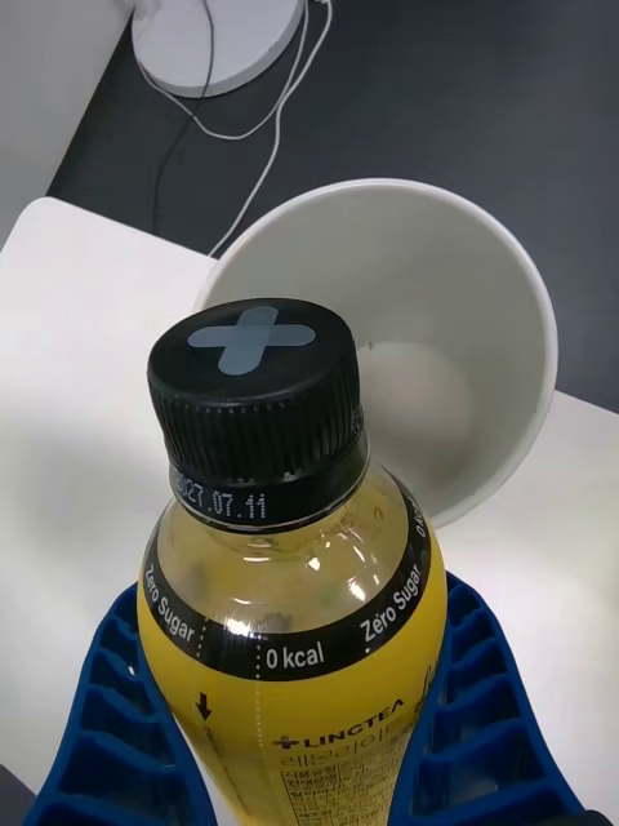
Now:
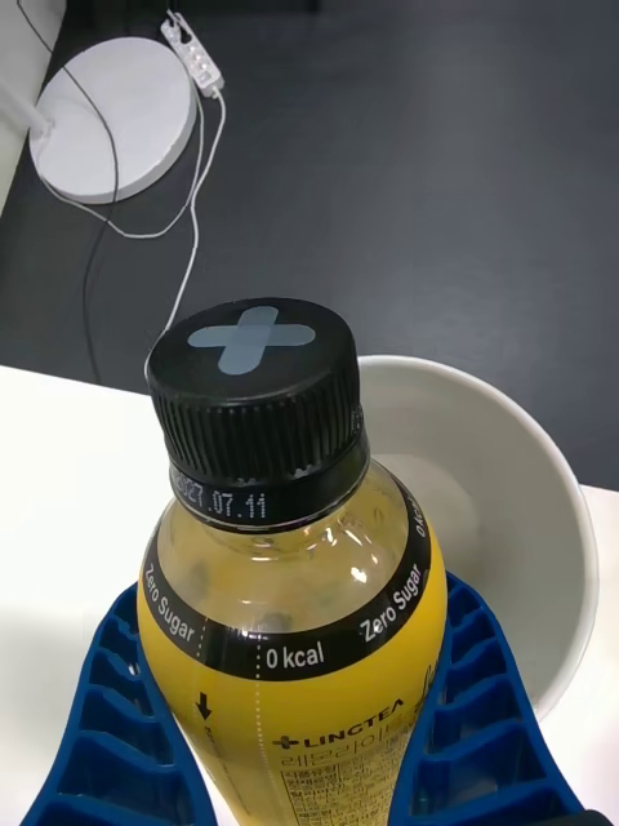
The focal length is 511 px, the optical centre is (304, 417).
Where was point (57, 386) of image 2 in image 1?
[113, 228]
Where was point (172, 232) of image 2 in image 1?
[253, 137]
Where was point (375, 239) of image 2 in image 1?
[455, 176]
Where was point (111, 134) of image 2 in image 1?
[212, 25]
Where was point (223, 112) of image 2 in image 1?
[329, 18]
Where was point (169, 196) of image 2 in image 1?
[258, 100]
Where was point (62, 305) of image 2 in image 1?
[136, 192]
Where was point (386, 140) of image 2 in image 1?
[490, 72]
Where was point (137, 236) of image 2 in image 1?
[219, 136]
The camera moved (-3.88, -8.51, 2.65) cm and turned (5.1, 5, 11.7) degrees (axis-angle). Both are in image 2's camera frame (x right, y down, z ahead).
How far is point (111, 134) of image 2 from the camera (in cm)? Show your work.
In image 1: (212, 25)
Lens distortion: too large to triangulate
Depth by eye ≈ 156.0 cm
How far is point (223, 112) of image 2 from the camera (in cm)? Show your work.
In image 1: (329, 18)
Lens distortion: too large to triangulate
Depth by eye ≈ 154.3 cm
